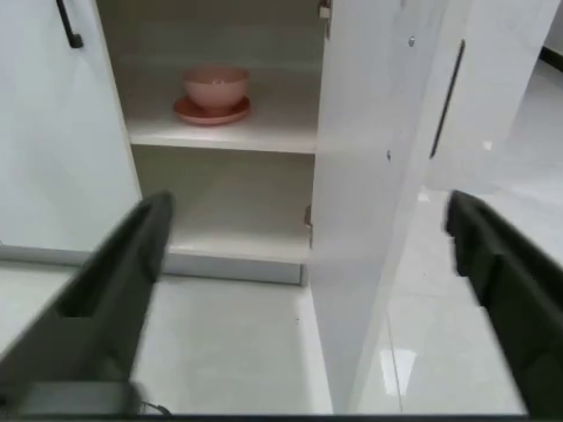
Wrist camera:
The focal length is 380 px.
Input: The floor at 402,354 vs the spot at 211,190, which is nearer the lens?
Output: the floor at 402,354
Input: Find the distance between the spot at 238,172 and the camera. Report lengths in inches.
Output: Estimated at 43 inches.
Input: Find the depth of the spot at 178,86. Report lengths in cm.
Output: Its depth is about 93 centimeters.
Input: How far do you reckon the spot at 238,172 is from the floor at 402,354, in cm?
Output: The distance is about 62 centimeters.
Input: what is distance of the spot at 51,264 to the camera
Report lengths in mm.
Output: 1019 millimeters, roughly.
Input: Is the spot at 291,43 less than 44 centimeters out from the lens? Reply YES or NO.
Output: NO
